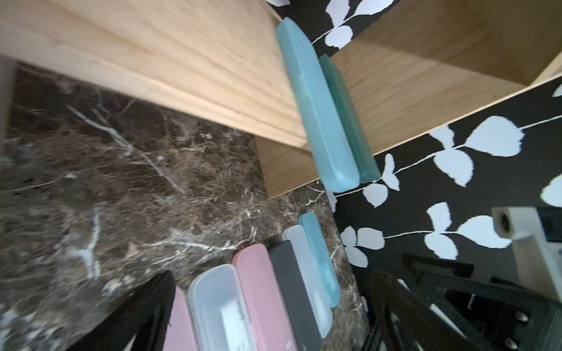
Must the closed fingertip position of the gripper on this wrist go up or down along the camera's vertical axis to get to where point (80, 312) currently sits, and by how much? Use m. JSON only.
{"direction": "down", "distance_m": 0.078}

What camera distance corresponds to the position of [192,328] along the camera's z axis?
25.5 cm

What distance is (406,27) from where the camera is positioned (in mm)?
304

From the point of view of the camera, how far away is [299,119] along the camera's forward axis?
20.4cm

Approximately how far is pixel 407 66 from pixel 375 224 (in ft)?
1.754

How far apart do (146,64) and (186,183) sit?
0.825 ft

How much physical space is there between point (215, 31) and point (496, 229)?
13.22 inches

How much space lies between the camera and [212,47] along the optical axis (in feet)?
0.434

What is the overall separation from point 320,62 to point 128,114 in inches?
11.77

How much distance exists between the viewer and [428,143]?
24.22 inches

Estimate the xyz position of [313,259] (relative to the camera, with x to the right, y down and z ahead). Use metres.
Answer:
(0.091, 0.203, 0.479)

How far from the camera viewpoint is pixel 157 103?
0.101m

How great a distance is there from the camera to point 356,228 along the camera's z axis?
28.95 inches

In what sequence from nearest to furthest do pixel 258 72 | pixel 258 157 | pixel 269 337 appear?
pixel 258 72 < pixel 269 337 < pixel 258 157

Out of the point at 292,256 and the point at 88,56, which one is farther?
the point at 292,256

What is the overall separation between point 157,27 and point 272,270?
368 millimetres

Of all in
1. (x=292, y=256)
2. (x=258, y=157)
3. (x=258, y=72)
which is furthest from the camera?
(x=258, y=157)

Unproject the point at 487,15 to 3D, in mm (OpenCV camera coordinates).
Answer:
(254, -174, 235)

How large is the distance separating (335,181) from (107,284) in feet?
0.848

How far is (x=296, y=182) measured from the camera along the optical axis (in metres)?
0.414

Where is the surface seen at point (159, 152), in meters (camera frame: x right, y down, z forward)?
(-0.179, -0.026, 0.303)

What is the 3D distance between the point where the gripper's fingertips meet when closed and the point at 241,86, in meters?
0.120

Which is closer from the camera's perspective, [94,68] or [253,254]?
[94,68]

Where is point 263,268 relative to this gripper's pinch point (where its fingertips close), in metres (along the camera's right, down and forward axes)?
(-0.022, 0.116, 0.260)

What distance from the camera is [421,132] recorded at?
0.287 meters

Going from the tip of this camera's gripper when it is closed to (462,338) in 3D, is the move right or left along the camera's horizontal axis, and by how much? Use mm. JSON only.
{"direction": "right", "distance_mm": 58}

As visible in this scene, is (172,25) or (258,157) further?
(258,157)
